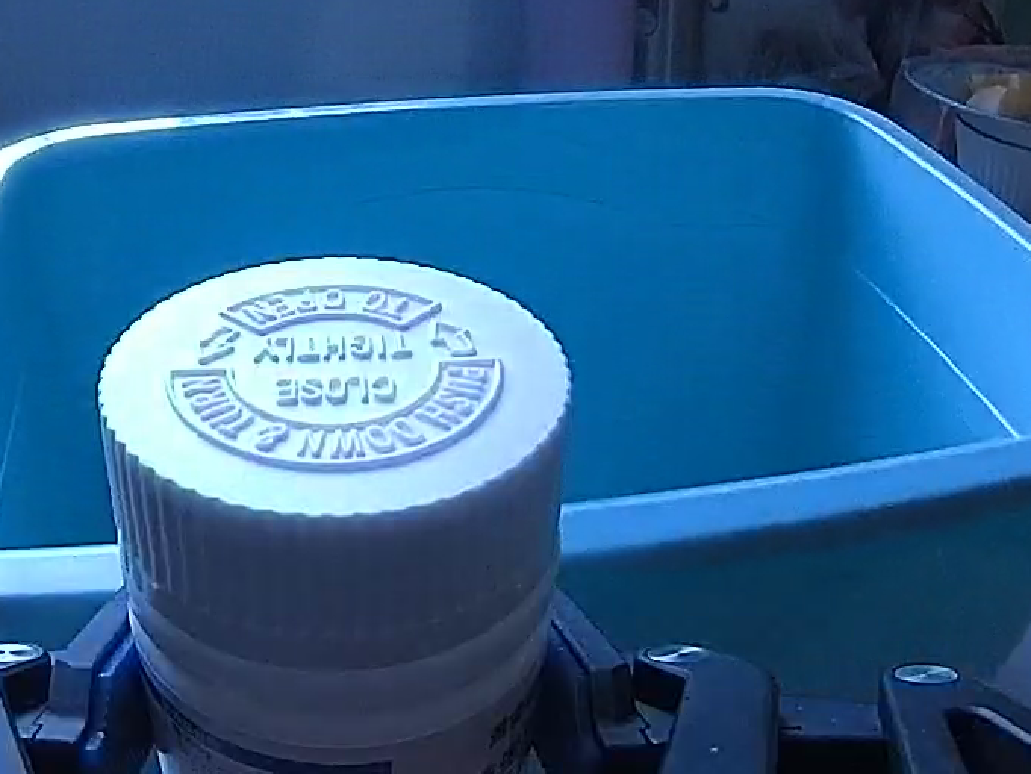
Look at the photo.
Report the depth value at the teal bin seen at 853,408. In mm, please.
388 mm

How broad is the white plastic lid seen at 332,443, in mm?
40 mm

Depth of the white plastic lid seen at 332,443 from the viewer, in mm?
96 mm

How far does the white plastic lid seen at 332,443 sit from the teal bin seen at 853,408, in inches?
13 in

